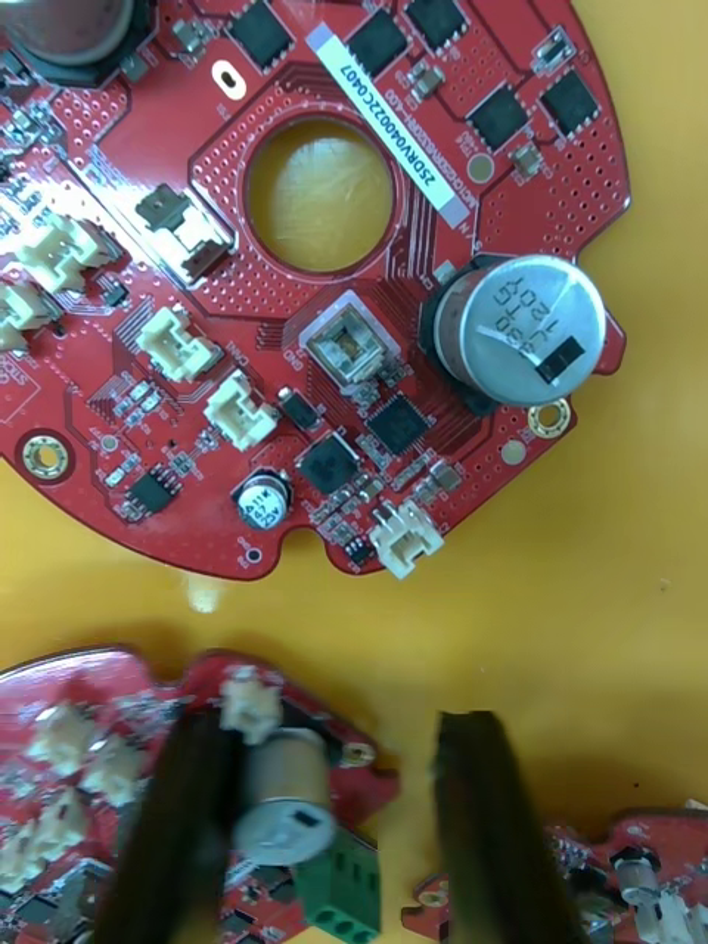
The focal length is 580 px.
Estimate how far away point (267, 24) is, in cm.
6.6
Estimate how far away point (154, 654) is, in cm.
10.4
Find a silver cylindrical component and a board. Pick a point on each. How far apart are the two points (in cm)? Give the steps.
Silver cylindrical component: pixel (524, 329), depth: about 6.1 cm
Board: pixel (84, 407), depth: about 7.7 cm
Offset in the image plane: about 5.4 cm
Depth offset = 7.7 - 6.1 = 1.6 cm
Total distance = sqrt(offset in the image plane^2 + depth offset^2) = sqrt(5.4^2 + 1.6^2) = 5.6 cm
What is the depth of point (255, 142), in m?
0.07
